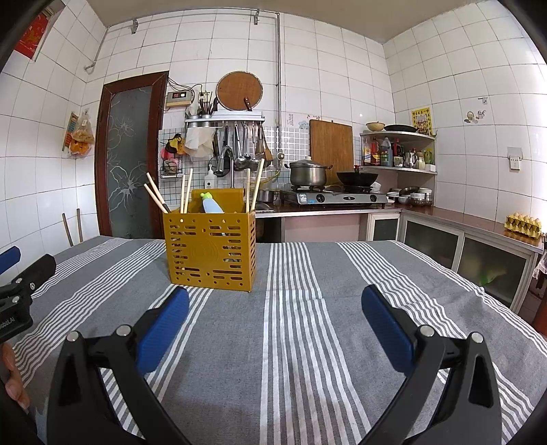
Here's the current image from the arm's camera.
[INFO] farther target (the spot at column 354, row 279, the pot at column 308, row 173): The pot at column 308, row 173
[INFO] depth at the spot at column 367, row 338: 0.21 metres
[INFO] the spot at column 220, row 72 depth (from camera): 1.33 metres
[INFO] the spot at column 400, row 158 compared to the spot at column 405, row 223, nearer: The spot at column 405, row 223
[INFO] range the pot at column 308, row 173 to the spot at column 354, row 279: 1.02 metres
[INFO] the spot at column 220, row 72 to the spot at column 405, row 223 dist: 1.82 metres
